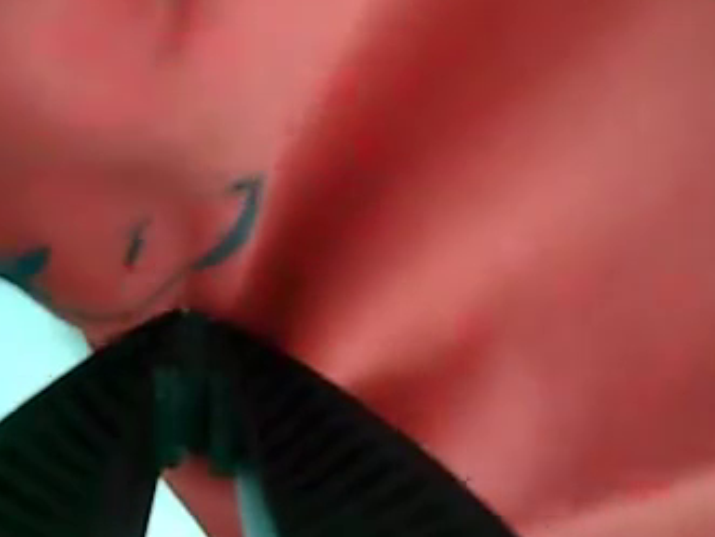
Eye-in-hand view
Along the viewing direction, how far away is point (301, 497), in inches?
It's about 3.9 inches away.
Judging by depth only, is point (1, 453) nearer to the viewer than point (165, 354)?
Yes.
What is the depth value of point (249, 382), in inches?
Somewhere near 4.6 inches.
What is the depth value of point (318, 417), in inches?
The depth is 4.4 inches.
Distance from point (249, 382) to point (292, 9), in inches?
Best guess: 1.7 inches.
Checking: how far is point (316, 466) from my camera right now, in inches?
Looks like 4.0 inches.
